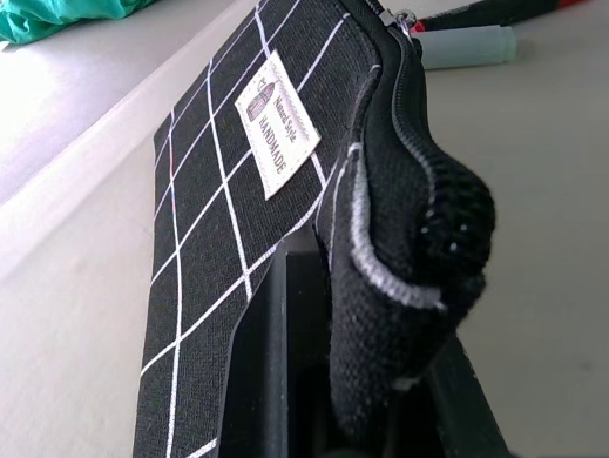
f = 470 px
**Next, the distance between the point at <257, 136> and the point at <310, 150>. (in m) Answer in JSON.**
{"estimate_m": 0.035}

**quick check: the point at <324, 184> or the pouch at <242, 160> closer to cam? Answer in JSON.**
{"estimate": "point at <324, 184>"}

**Which one is deeper in the image, the point at <310, 150> or the point at <257, 136>? Answer in JSON.**
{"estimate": "point at <257, 136>"}

